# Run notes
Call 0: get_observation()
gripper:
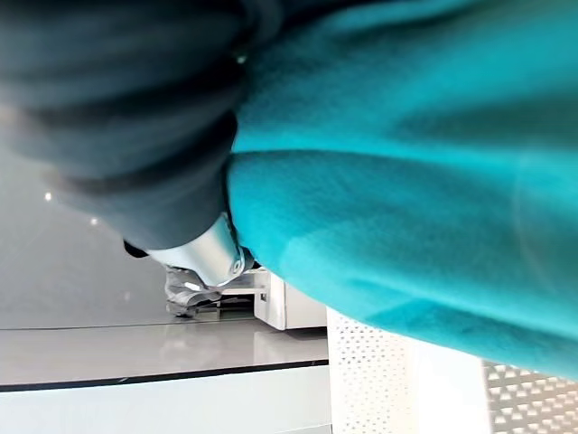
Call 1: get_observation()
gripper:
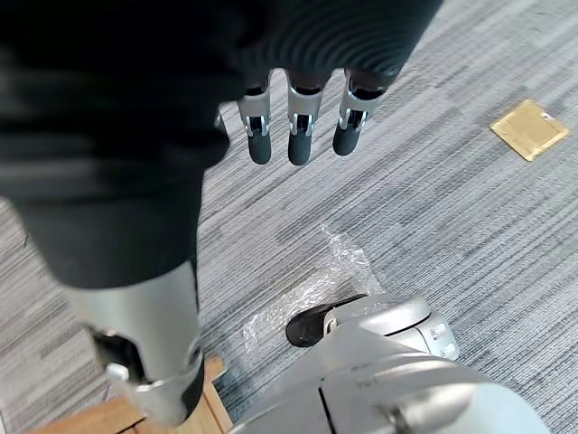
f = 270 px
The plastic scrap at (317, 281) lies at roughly fifty-nine centimetres from the camera.
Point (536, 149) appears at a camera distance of fifty-eight centimetres.
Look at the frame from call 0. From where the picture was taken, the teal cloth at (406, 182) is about seven centimetres away.
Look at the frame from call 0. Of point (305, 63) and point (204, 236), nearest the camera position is point (305, 63).
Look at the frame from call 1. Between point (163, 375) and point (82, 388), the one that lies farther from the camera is point (82, 388).
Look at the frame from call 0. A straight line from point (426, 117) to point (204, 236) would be eight centimetres long.
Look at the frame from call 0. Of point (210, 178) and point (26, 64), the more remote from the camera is point (210, 178).
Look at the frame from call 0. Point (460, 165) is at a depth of seven centimetres.
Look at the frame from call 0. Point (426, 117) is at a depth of six centimetres.
